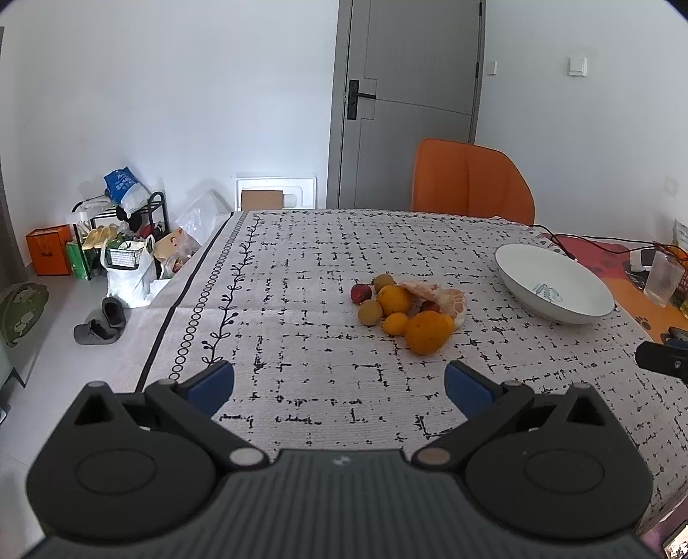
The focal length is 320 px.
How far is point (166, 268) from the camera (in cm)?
156.6
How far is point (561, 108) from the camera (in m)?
0.954
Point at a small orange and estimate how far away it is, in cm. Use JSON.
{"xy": [428, 333], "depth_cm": 28.8}
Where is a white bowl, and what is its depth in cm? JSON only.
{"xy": [557, 288], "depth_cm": 42.4}
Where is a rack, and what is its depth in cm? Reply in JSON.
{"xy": [154, 204], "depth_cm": 159.2}
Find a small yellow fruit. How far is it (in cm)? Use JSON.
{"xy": [395, 299], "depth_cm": 33.3}
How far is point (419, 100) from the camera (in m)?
1.580
